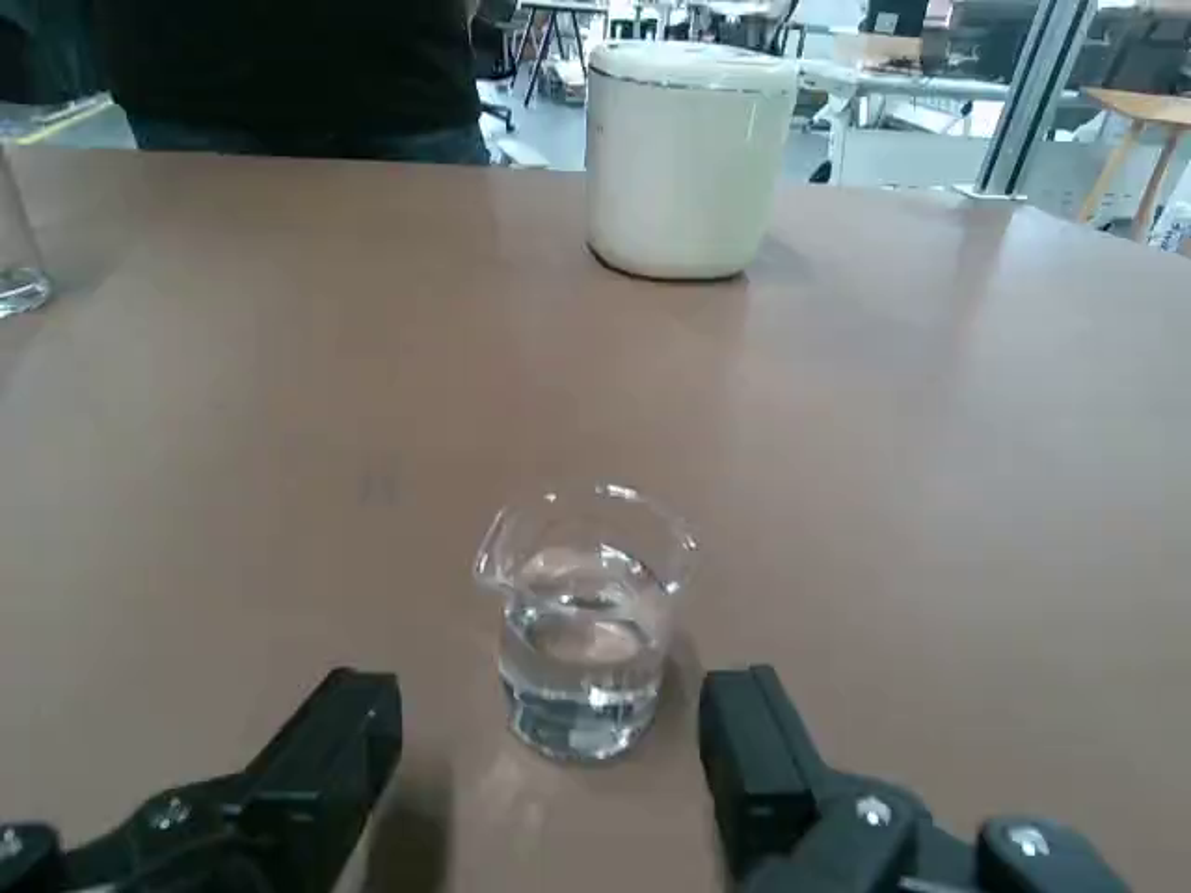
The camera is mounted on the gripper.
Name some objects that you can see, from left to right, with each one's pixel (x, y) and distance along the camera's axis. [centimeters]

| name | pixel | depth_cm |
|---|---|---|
| clear drinking glass | [25, 285] | 37.7 |
| white cylindrical container | [685, 140] | 44.0 |
| cardboard box | [849, 49] | 258.1 |
| white desk | [1061, 175] | 269.5 |
| wooden stool | [1141, 112] | 219.6 |

